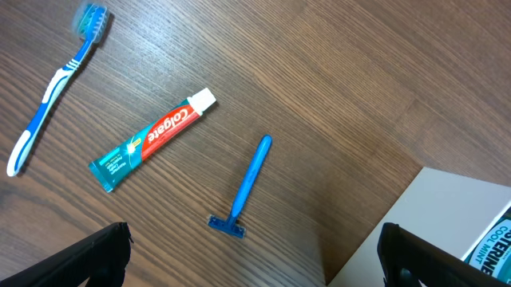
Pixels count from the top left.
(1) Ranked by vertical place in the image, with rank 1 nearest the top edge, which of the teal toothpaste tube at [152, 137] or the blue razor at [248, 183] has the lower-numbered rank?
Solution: the teal toothpaste tube
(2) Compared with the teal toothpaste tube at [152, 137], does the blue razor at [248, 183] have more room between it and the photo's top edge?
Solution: yes
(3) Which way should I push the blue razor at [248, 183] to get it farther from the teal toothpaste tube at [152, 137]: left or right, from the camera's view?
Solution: right
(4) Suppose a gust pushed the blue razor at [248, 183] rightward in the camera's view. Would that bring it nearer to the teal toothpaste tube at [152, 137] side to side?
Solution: no
